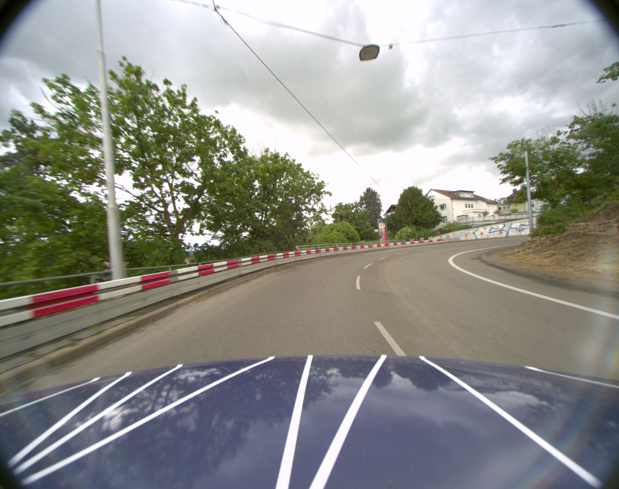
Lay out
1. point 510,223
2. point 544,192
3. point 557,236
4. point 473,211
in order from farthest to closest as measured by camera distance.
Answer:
point 473,211 → point 510,223 → point 544,192 → point 557,236

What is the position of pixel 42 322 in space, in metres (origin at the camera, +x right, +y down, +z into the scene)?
(-3.81, 1.07, 3.08)

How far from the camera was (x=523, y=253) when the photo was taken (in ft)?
53.2

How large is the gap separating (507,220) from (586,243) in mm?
40257

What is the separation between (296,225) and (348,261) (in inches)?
392

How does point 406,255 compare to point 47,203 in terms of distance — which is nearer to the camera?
point 47,203

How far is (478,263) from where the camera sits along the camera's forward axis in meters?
15.5

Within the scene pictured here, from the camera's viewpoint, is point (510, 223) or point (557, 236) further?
point (510, 223)

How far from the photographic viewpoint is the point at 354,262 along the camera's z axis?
1784cm

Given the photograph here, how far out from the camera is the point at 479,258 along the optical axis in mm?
17596

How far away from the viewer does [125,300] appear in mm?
4437

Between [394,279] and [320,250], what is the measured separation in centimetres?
1150

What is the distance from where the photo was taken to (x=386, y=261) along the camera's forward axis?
18011 mm

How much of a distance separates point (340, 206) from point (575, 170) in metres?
41.6

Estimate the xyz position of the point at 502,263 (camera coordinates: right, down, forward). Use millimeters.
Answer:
(11761, 1031, 13328)

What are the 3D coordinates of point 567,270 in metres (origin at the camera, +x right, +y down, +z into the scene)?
(11.03, 1.00, 9.34)

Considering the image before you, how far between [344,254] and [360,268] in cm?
1103

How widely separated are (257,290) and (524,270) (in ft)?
41.4

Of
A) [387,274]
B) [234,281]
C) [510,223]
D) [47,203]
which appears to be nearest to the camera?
[47,203]

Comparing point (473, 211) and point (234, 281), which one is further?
point (473, 211)

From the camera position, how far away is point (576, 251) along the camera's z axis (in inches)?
422

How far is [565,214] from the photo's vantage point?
18992mm

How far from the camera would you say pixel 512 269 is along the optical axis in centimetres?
1122
